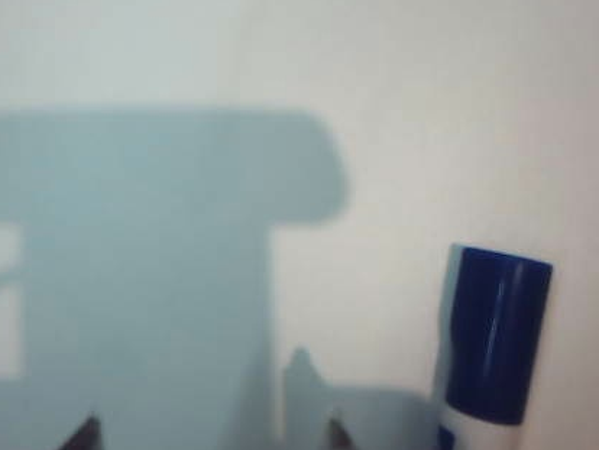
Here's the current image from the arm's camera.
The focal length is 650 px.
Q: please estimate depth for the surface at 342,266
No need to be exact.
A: Looks like 14 cm.
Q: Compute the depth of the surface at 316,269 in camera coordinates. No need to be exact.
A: It's about 14 cm away.
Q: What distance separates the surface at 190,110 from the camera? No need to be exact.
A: Close to 14 cm.
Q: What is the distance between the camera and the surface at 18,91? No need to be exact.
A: Its depth is about 14 cm.
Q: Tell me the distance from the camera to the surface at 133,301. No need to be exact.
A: The camera is 14 cm from the surface at 133,301.
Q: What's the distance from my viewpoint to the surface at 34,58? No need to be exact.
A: It's 14 cm away.
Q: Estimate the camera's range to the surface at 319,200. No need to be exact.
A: 14 cm from the camera.
